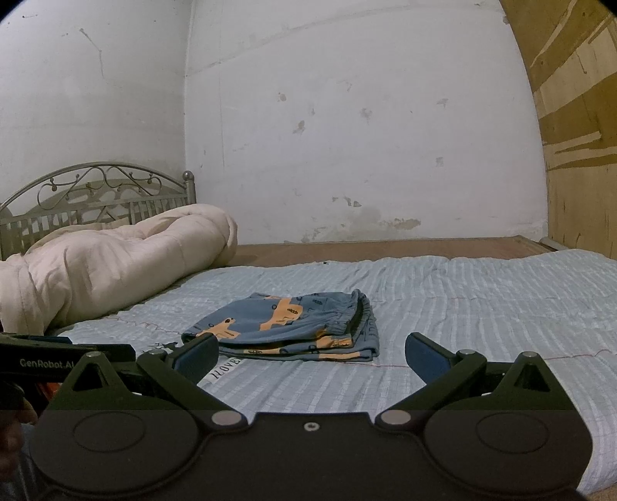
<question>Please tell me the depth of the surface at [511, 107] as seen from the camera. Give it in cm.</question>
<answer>107.0 cm</answer>
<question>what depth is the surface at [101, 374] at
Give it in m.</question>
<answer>0.065 m</answer>
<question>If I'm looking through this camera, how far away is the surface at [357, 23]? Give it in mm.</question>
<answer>1255 mm</answer>
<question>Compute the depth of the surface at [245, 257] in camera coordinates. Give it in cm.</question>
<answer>140.8 cm</answer>
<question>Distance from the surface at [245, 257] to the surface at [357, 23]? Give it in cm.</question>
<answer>154.7 cm</answer>
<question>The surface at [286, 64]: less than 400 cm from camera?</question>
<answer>yes</answer>
